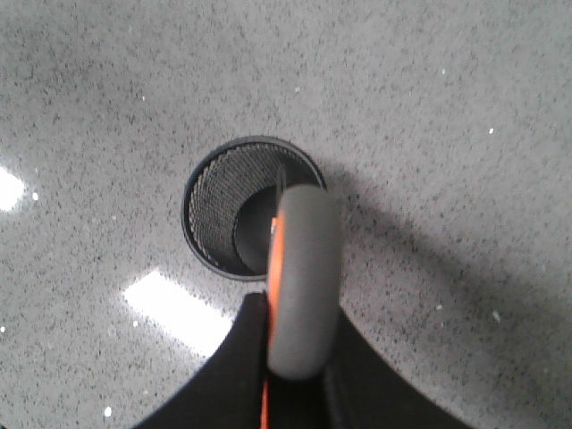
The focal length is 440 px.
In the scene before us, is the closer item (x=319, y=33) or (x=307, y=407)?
(x=307, y=407)

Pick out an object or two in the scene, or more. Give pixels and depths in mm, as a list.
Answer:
- scissors (302, 277): 73 mm
- open bucket (228, 210): 328 mm

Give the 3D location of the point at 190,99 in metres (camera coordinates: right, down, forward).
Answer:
(-0.087, -0.093, 0.386)

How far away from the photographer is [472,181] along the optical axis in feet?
1.080

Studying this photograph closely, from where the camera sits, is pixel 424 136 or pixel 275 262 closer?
pixel 275 262

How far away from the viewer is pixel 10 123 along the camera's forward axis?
1.347 feet

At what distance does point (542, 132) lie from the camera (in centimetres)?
33.0

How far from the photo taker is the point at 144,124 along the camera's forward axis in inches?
15.26

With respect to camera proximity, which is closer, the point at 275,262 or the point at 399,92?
the point at 275,262

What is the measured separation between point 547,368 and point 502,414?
42 mm

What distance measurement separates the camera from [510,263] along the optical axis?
1.021ft

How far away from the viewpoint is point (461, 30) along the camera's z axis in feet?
1.186

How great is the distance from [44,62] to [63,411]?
1.026 feet

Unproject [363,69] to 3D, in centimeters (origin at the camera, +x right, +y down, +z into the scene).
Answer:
(6.2, -11.4, 36.7)

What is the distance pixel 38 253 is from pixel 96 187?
0.073 metres

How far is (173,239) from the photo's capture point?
357mm

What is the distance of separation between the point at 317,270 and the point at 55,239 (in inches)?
14.29

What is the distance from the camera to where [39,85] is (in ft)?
1.365
